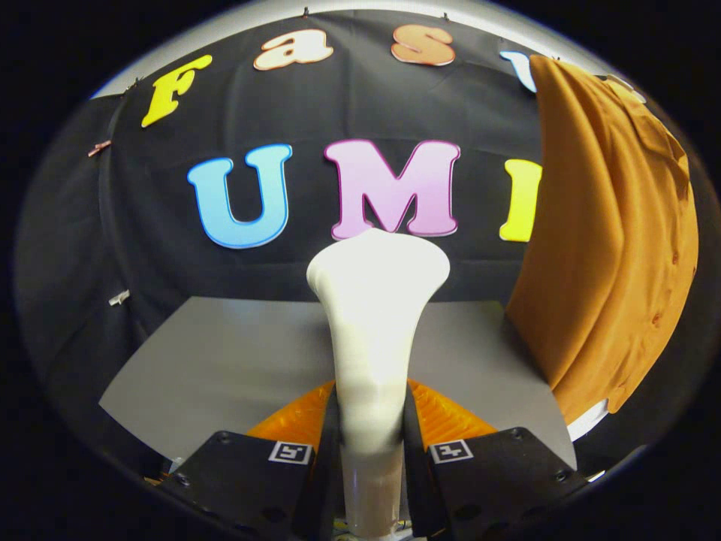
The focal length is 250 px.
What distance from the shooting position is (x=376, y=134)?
563 mm

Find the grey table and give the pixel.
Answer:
(225,360)

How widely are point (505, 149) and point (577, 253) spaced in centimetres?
64.0

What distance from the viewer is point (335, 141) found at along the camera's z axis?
572mm

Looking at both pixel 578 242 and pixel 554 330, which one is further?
pixel 554 330

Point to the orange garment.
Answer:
(607, 249)

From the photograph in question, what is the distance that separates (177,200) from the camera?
1.976 feet

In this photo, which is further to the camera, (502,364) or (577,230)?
(502,364)

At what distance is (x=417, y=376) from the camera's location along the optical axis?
22.8cm

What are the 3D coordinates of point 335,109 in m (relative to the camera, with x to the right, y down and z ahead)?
(-0.075, -0.501, 0.526)

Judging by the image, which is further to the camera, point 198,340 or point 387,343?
point 198,340

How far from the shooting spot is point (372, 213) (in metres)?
0.670

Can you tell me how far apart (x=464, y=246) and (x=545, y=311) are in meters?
0.561

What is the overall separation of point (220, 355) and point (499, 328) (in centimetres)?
36.3

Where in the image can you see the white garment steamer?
(375, 323)

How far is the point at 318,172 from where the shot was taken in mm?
612

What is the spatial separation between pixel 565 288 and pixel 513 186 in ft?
2.073

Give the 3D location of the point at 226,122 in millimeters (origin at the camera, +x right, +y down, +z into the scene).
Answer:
(-397, -500, 506)

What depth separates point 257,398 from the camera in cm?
20.8

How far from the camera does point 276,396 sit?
21.3 centimetres
